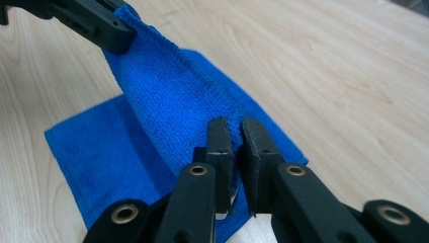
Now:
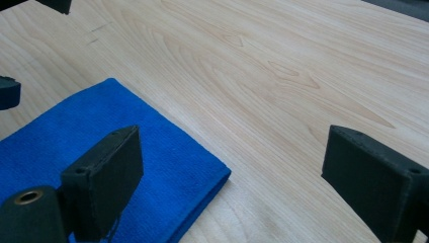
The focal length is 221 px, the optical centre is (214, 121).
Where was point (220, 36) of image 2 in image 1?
[289, 38]
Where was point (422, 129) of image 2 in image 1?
out of view
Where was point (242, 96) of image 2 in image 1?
[311, 98]
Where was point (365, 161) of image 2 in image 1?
on the gripper
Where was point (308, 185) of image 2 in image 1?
[377, 196]
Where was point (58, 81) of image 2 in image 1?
hidden
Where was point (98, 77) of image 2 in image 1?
hidden
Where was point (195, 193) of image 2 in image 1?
hidden
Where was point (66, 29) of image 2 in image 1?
[141, 9]
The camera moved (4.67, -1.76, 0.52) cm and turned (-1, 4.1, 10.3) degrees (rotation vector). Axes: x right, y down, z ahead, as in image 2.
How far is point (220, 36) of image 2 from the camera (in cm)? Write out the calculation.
Match in image 1: (289, 38)
Lens distortion: small
Without the rotation = (289, 38) rotated by (1, -4.1, -10.3) degrees = (256, 25)
Parallax in x = 256 − 220 = 36 px
Pixels from centre = 256 − 214 = 42 px
Depth = (focal length × move right − pixels from centre × move ahead) / parallax = (221 × 4.67 − 42 × 0.52) / 36 = (1032.07 − 21.84) / 36 = 1010.23 / 36 = 28.1 cm
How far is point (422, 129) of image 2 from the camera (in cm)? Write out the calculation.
Match in image 1: out of view, so can't triangulate
Depth by eye ≈ 19.2 cm
